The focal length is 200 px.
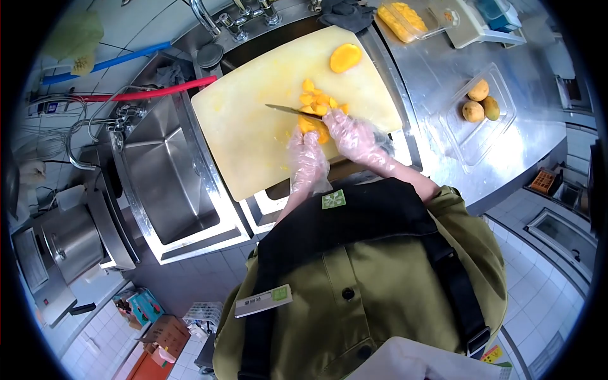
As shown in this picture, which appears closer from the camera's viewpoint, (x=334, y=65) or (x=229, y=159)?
(x=334, y=65)

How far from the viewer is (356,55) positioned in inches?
14.74

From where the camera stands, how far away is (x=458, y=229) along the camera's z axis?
21.5cm

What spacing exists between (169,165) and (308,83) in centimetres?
76.8

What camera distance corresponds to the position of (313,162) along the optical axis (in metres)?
0.33

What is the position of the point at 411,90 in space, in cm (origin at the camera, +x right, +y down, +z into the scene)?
(26.0, -25.0, 38.8)

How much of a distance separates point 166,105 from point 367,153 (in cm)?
98.2

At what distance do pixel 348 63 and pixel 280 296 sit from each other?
1.547 feet

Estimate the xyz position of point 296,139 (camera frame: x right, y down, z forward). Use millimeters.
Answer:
(-18, -93, 343)

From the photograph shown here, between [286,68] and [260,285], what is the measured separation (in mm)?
454

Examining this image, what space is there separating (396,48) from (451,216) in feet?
1.35

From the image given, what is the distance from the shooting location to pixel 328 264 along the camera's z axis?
8.02 inches

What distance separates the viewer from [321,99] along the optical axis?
40.6 centimetres

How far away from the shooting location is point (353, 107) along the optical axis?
1.368ft

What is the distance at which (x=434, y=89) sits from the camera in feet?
1.24

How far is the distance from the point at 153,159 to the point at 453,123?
1.16m

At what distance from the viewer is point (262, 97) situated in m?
0.42

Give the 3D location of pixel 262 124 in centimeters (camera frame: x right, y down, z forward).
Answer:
(-10.4, -15.9, 43.9)

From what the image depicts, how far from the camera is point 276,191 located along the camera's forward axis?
48.5 cm
